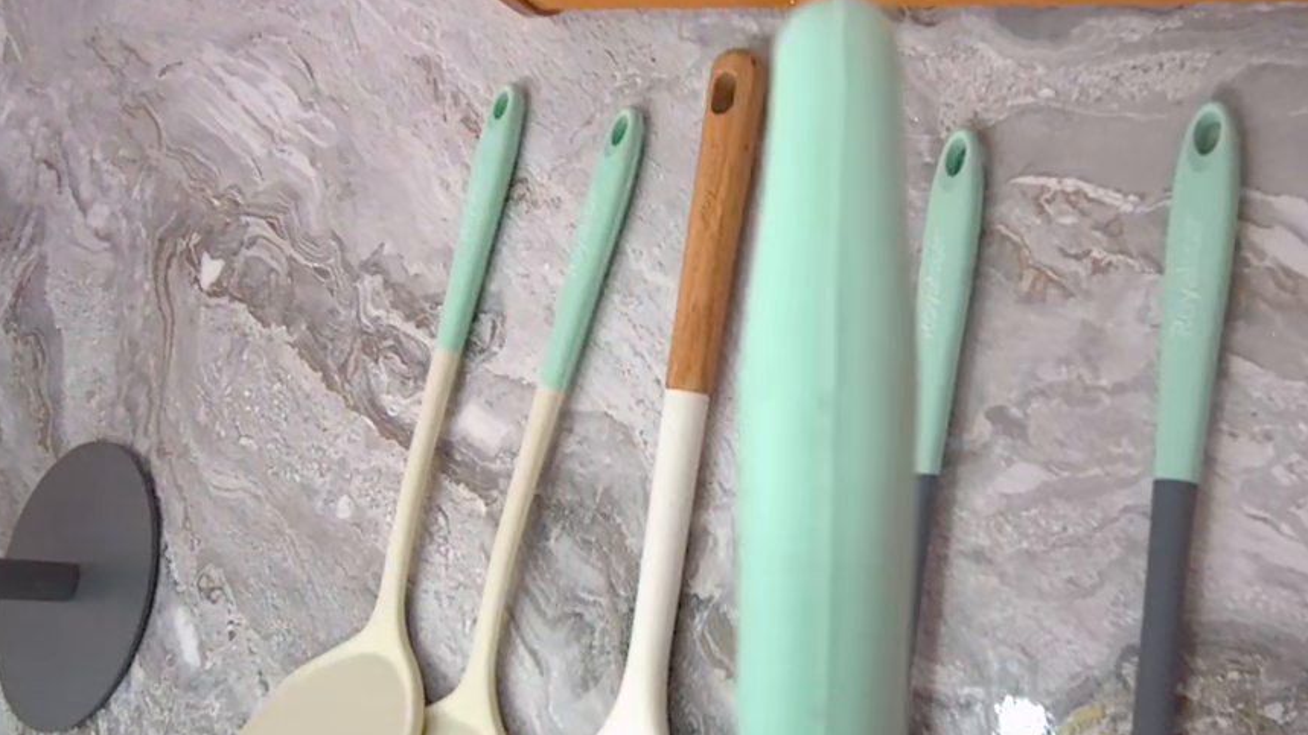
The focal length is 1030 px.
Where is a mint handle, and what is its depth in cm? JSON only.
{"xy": [1200, 224], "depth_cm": 29.8}
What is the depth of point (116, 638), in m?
0.513
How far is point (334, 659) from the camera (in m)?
0.428
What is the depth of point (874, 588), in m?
0.066
